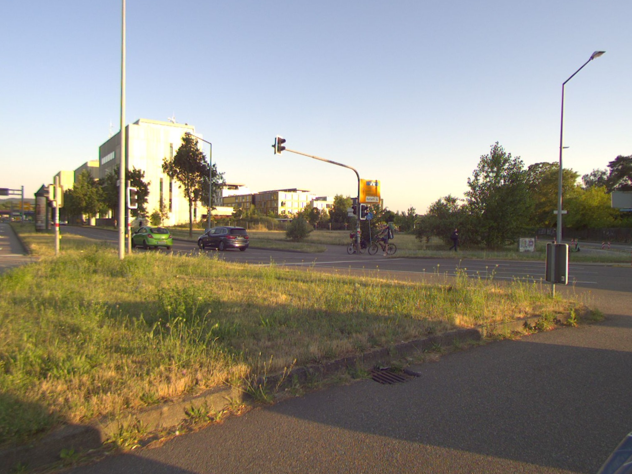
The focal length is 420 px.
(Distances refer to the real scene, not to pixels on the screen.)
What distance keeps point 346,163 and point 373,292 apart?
1824 cm

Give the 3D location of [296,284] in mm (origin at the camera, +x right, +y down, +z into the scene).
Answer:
(-419, 981, 8921)

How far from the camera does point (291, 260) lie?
19.1 meters

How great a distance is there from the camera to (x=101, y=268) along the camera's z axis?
11697mm

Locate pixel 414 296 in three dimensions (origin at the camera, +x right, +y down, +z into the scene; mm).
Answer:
(1813, 1048, 7689)

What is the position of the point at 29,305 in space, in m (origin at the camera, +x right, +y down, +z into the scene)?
(-4.40, 1.01, 6.31)

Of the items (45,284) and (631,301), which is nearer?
(45,284)

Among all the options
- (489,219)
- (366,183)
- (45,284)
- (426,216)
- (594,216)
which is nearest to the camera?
(45,284)

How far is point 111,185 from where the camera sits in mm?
67262

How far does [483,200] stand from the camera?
3046 centimetres

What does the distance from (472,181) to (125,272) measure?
1102 inches

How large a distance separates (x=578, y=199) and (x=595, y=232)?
18.4 ft

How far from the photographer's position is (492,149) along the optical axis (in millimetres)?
31050

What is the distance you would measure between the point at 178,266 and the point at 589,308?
33.4ft

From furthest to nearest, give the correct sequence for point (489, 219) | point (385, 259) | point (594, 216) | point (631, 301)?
point (594, 216) → point (489, 219) → point (385, 259) → point (631, 301)

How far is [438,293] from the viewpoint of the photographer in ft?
26.2

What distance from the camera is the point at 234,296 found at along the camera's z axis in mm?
7652

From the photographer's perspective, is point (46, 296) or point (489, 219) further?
point (489, 219)

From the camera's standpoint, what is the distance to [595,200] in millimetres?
66030

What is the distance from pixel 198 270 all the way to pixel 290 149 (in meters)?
12.5

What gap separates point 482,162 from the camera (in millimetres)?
31559

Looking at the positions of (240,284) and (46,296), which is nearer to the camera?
(46,296)

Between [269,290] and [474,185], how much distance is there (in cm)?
2624
